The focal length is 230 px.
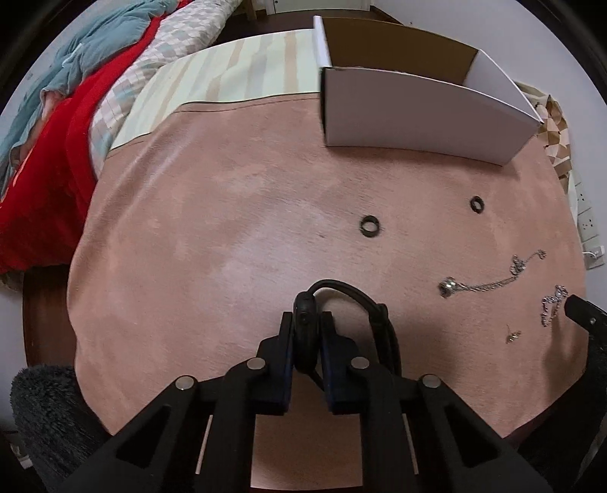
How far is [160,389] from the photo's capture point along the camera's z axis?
0.123 metres

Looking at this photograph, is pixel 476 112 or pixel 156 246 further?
pixel 156 246

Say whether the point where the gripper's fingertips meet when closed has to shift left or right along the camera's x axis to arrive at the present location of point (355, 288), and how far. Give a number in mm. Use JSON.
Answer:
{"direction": "right", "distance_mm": 28}

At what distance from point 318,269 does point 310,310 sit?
0.043 metres

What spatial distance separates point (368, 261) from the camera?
0.138 meters

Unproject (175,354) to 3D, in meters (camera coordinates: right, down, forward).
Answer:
(-0.087, 0.065, 0.130)

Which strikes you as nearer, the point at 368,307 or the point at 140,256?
the point at 368,307

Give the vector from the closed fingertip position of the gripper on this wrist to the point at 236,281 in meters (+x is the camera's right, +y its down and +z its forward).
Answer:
(-0.043, -0.020, 0.010)

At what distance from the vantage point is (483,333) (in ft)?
0.394

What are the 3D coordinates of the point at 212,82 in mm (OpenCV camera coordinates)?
(-101, -191, 186)

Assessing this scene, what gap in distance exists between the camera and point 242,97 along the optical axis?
0.184 metres

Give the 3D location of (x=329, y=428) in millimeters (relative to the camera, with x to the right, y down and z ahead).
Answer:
(15, 104, 113)

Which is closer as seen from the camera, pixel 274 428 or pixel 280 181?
pixel 274 428

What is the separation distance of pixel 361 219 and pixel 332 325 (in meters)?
0.074

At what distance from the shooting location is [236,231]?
14.9 cm

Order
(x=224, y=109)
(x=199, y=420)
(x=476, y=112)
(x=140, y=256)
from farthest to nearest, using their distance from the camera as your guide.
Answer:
(x=224, y=109)
(x=140, y=256)
(x=476, y=112)
(x=199, y=420)

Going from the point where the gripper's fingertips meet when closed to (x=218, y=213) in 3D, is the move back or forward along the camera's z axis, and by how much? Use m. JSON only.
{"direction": "forward", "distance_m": 0.022}

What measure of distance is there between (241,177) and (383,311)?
0.432ft

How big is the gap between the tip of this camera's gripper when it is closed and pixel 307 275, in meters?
0.026

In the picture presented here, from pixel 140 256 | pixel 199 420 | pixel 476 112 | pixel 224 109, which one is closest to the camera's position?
pixel 199 420

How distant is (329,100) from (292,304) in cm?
12.6

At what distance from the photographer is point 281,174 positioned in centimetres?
15.8

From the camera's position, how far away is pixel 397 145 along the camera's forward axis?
0.510 feet

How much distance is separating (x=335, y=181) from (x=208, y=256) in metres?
0.100

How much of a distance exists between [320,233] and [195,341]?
106mm

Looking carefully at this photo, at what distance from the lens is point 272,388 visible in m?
0.067

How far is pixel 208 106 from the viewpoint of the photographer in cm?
17.9
